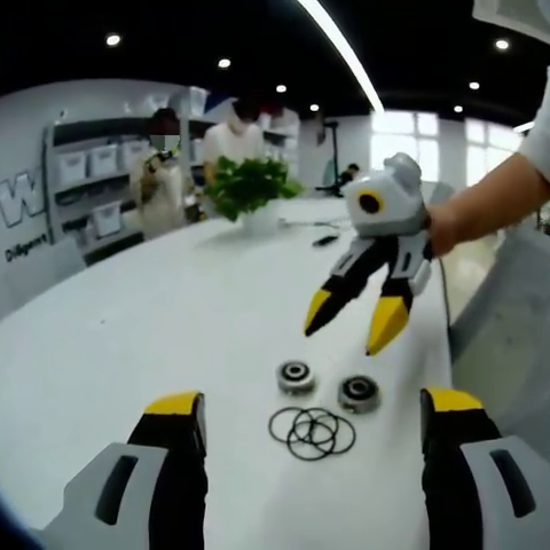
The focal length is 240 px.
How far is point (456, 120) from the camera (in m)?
3.427
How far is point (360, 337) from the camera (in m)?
0.328
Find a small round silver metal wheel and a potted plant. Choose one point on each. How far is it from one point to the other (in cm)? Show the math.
Small round silver metal wheel: at (296, 380), depth: about 23.8 cm
Potted plant: at (244, 188), depth: about 76.1 cm
Offset in the image plane: about 46.6 cm
Depth offset = 76.1 - 23.8 = 52.3 cm
Straight-line distance = sqrt(offset in the image plane^2 + depth offset^2) = sqrt(46.6^2 + 52.3^2) = 70.0 cm
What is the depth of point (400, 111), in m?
3.821
